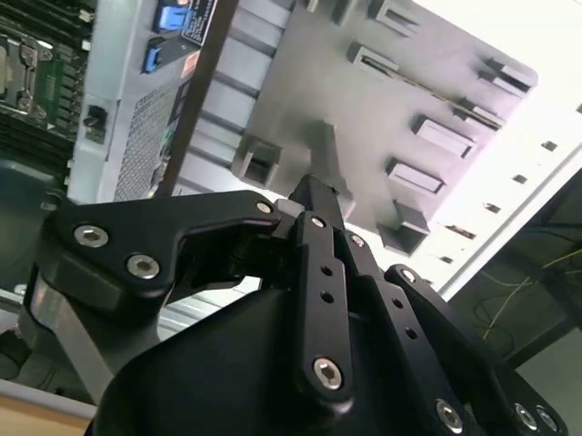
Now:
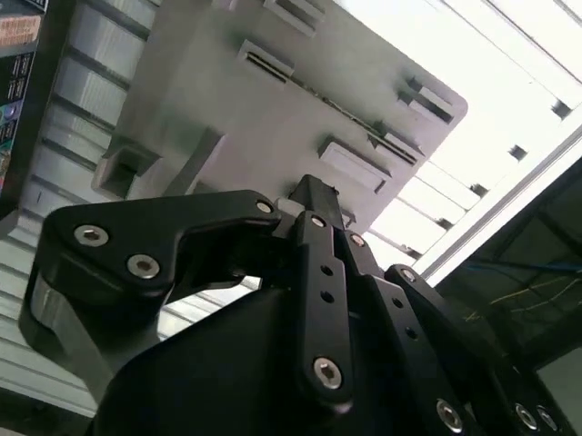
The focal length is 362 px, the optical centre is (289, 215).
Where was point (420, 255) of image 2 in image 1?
[499, 209]
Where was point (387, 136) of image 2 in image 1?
[475, 109]
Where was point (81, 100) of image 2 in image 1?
[219, 111]
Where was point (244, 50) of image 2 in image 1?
[360, 54]
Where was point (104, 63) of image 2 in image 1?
[239, 79]
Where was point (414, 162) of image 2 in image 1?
[498, 127]
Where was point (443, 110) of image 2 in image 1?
[522, 82]
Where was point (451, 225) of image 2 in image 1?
[526, 180]
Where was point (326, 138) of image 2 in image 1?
[418, 117]
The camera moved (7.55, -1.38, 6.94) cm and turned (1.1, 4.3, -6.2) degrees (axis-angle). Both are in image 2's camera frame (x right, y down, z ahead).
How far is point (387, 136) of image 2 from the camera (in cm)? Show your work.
Match in image 1: (475, 109)
Lens distortion: small
Without the rotation = (475, 109) rotated by (-1.1, -4.3, 6.2) degrees = (451, 138)
Parallax in x = 451 - 387 = 64 px
Pixels from centre = 451 - 289 = 162 px
Depth = (focal length * move right - pixels from centre * move ahead) / parallax = (362 * 7.55 - 162 * 6.94) / 64 = (2733.1 - 1124.28) / 64 = 1608.82 / 64 = 25.1 cm
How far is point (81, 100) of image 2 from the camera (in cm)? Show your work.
Match in image 1: (219, 111)
Lens distortion: small
Without the rotation = (219, 111) rotated by (-1.1, -4.3, 6.2) degrees = (202, 108)
Parallax in x = 202 - 81 = 121 px
Pixels from centre = 202 - 289 = -87 px
Depth = (focal length * move right - pixels from centre * move ahead) / parallax = (362 * 7.55 - (-87) * 6.94) / 121 = (2733.1 - (-603.78)) / 121 = 3336.88 / 121 = 27.6 cm
